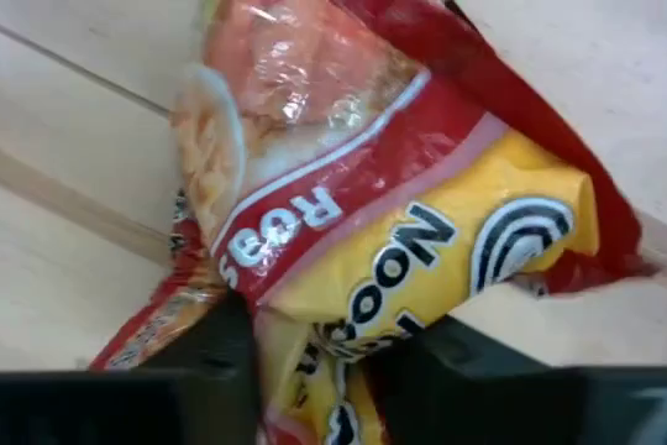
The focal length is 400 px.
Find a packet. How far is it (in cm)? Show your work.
Location: (398, 186)
Opposite edges: (209, 251), (569, 128)
Span in the image = sqrt((569 - 209)^2 + (251 - 128)^2) = 380 px
True span ≈ 7.2 cm
Depth = focal length * true span / span in the image = 400 * 7.2 / 380 = 7.6 cm
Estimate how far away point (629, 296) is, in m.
0.132
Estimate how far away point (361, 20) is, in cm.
8.1
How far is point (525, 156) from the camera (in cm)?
7.1
